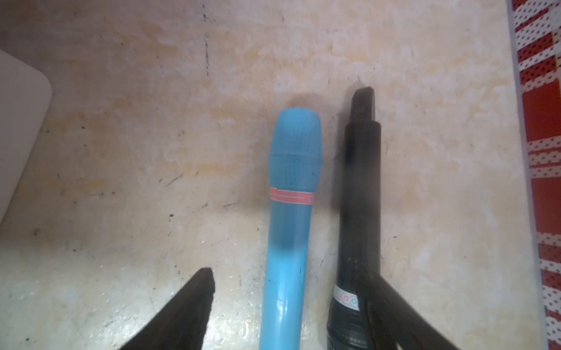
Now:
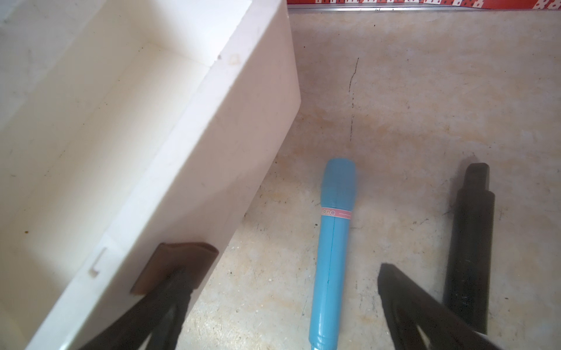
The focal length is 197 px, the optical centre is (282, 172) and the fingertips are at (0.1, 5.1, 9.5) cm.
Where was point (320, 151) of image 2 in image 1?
[161, 98]
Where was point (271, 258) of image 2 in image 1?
[103, 288]
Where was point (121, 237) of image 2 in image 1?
out of view
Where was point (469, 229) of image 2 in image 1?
[357, 173]
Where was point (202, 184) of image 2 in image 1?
out of view
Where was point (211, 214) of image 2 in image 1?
out of view
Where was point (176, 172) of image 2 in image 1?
out of view
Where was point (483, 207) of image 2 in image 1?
[370, 142]
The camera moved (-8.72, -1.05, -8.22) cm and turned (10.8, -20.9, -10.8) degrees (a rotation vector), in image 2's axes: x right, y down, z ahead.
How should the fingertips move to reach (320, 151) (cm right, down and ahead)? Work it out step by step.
Same point in image 1: (161, 98)
Lens distortion: small
Without the rotation = (161, 98) rotated by (-10.8, 20.9, 10.8) degrees = (258, 133)
Disparity in x = 258 - 320 = -62 px
Pixels from centre = 258 - 282 = -24 px
Depth = (focal length · move right - pixels from centre · move ahead) / disparity = (197 · (-8.72) - (-24) · (-8.22)) / (-62) = (-1717.84 - 197.28) / (-62) = -1915.12 / (-62) = 30.9 cm
Right of the camera ≈ 6.0 cm
Down from the camera ≈ -3.0 cm
From the fingertips = (right, down, depth) - fingertips = (6.0, -3.0, 30.9) - (0.1, 5.1, 9.5) = (5.9, -8.1, 21.4) cm
Between the fingers? no
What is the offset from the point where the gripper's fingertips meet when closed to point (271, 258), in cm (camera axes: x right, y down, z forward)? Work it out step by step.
Same point in image 1: (103, 288)
Lens distortion: small
Without the rotation = (103, 288) rotated by (-10.8, 20.9, 10.8) degrees = (176, 282)
Disparity in x = 176 - 271 = -95 px
Pixels from centre = 176 - 282 = -106 px
Depth = (focal length · move right - pixels from centre · move ahead) / disparity = (197 · (-8.72) - (-106) · (-8.22)) / (-95) = (-1717.84 - 871.32) / (-95) = -2589.16 / (-95) = 27.3 cm
Right of the camera ≈ -1.4 cm
Down from the camera ≈ 11.2 cm
From the fingertips = (right, down, depth) - fingertips = (-1.4, 11.2, 27.3) - (0.1, 5.1, 9.5) = (-1.5, 6.1, 17.8) cm
Between the fingers? no
